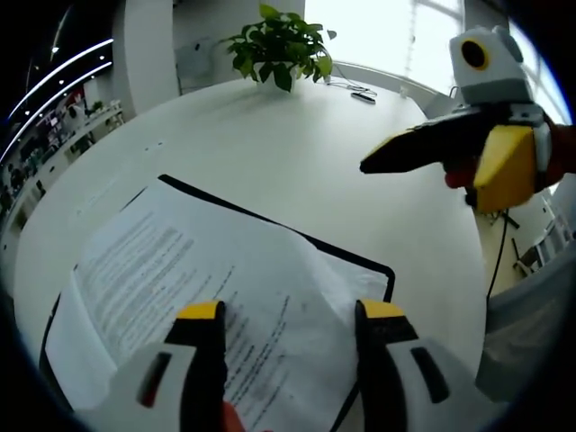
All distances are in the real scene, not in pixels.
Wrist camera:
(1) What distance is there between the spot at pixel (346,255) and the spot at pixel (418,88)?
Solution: Approximately 2243mm
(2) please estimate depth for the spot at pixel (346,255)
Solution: Approximately 159mm
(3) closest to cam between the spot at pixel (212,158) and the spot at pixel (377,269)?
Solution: The spot at pixel (377,269)
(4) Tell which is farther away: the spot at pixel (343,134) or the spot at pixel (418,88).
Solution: The spot at pixel (418,88)
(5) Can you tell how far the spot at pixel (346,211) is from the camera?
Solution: Approximately 196mm
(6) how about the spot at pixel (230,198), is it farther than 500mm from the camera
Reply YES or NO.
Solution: NO
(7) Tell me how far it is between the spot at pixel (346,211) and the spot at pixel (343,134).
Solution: Approximately 213mm
